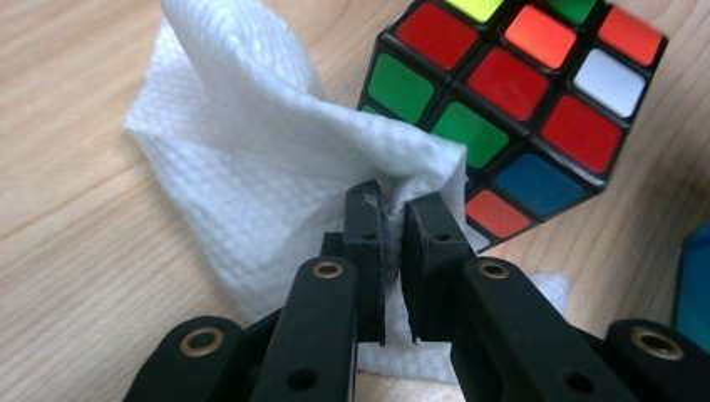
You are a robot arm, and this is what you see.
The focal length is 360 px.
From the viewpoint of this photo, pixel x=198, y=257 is four inches away.
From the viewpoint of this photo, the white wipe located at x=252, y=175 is four inches away.
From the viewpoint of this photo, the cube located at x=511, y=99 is three inches away.
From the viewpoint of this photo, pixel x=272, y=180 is four inches away.
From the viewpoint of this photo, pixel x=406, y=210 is three inches away.
